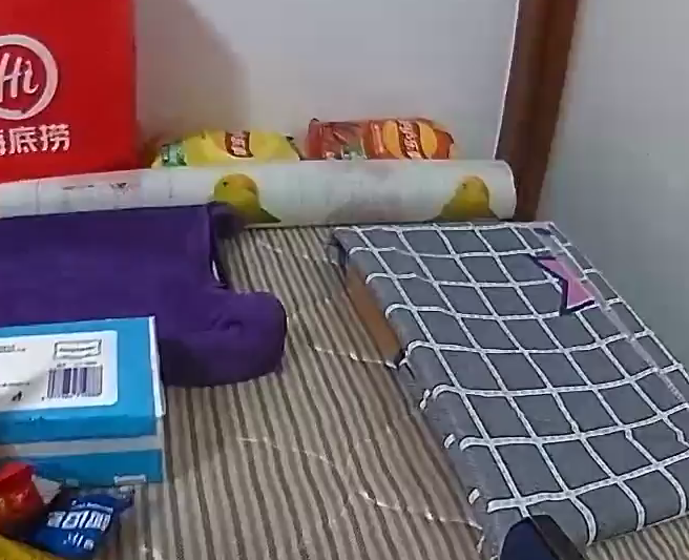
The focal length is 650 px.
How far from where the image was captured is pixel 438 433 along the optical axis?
407 mm

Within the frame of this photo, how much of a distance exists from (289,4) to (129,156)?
249 millimetres

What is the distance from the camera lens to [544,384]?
1.399ft

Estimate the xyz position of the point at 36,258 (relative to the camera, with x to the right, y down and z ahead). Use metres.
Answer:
(-0.267, -0.021, 0.520)

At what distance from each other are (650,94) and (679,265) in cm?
17.5

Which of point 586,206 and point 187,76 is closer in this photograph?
point 187,76

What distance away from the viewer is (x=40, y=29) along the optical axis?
1.645ft

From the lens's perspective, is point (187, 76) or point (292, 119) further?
point (292, 119)

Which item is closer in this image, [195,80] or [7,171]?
[7,171]

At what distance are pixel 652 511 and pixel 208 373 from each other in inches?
11.61

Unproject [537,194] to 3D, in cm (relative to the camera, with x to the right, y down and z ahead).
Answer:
(25.8, -11.4, 83.1)

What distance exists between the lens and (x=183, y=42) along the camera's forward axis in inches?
25.86

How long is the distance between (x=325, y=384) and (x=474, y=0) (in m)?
0.527

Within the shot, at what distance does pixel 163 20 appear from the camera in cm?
63.6

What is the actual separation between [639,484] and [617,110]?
453 mm

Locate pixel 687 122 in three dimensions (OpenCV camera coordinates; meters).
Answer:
(0.341, -0.156, 0.560)

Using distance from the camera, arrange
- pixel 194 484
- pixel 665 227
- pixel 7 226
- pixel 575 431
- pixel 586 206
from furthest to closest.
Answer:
pixel 586 206, pixel 665 227, pixel 7 226, pixel 575 431, pixel 194 484

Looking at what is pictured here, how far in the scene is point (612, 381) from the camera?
444 mm

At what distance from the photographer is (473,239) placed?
580 mm

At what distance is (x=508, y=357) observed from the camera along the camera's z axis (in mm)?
444

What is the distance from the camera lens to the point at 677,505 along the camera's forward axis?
0.343 m

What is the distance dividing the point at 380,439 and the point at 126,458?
0.518ft

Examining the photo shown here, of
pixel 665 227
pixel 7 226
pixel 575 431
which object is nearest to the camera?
pixel 575 431
